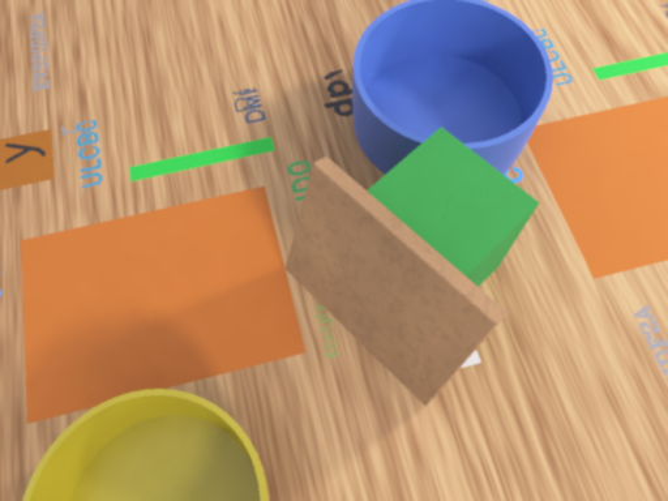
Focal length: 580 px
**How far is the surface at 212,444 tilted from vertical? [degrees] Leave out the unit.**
90

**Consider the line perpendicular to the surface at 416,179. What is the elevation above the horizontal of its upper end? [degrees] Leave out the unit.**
90

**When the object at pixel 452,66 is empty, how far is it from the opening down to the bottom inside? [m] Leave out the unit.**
0.04

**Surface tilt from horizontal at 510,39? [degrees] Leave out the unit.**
89

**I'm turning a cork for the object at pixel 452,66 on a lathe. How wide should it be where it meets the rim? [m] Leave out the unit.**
0.10

